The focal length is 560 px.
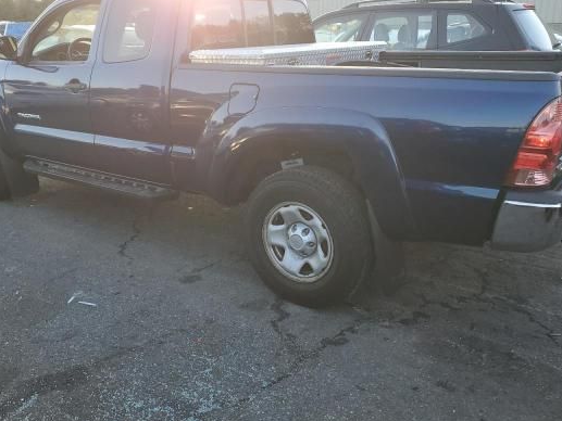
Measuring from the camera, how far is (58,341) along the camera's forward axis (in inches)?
122

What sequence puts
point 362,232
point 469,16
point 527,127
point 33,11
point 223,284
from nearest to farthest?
point 527,127 < point 362,232 < point 223,284 < point 469,16 < point 33,11

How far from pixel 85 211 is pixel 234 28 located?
2.35 metres

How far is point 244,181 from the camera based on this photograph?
12.0 ft

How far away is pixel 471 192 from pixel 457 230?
24 cm

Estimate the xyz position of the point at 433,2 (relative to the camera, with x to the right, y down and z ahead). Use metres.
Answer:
(1.88, -2.57, 6.89)

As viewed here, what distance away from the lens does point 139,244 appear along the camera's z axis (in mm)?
4487

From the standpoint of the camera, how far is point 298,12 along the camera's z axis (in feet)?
16.3

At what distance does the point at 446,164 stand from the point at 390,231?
51cm

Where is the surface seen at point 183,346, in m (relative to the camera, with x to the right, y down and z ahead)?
(-0.54, 0.75, 3.05)

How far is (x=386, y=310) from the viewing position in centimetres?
343

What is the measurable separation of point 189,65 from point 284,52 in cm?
64

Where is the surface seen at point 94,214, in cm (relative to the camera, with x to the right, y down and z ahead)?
(-176, 4, 522)

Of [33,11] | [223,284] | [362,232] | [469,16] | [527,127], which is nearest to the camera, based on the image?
[527,127]

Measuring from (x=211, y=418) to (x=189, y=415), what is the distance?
10 cm

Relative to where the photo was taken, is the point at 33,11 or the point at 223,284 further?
the point at 33,11

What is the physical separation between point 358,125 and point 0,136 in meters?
3.66

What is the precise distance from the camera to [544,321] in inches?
129

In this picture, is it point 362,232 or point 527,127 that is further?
point 362,232

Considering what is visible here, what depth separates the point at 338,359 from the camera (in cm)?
293

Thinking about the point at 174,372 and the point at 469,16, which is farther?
the point at 469,16

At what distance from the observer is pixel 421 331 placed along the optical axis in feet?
10.5

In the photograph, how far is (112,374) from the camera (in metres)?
2.81
